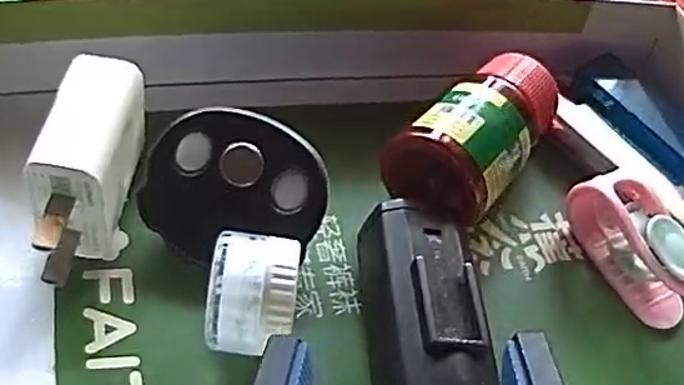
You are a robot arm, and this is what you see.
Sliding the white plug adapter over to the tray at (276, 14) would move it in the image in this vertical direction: up.
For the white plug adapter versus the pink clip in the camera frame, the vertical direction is up.
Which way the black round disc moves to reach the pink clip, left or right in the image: right.
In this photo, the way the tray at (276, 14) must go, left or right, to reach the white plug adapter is left.
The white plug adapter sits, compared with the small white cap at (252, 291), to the left in the photo.
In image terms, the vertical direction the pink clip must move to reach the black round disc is up.
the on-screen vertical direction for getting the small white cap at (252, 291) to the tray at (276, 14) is up
